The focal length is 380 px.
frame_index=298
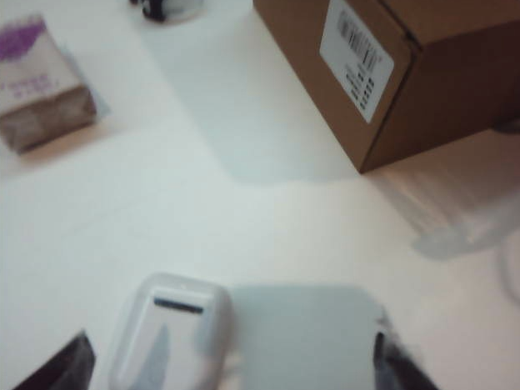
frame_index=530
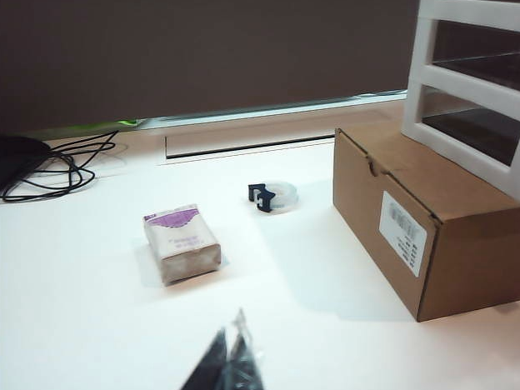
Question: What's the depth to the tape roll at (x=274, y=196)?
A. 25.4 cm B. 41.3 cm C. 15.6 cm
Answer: B

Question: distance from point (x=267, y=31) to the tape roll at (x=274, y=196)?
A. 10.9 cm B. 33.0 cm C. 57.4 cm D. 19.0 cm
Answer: B

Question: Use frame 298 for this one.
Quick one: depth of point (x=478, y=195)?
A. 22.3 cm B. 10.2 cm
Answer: A

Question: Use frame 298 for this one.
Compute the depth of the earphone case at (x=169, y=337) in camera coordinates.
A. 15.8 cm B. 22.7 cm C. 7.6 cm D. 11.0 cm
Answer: A

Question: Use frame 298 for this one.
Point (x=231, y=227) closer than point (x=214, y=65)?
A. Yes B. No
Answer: A

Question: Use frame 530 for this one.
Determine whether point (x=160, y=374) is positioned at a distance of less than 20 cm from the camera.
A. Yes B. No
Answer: B

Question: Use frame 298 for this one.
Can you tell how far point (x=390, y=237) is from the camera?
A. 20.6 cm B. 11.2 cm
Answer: A

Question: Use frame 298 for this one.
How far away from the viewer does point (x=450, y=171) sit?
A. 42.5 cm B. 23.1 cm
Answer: B

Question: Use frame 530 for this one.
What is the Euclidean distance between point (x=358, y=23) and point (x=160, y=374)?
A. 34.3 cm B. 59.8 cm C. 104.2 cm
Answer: B

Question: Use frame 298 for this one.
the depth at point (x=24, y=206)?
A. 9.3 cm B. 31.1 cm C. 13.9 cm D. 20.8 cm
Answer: D

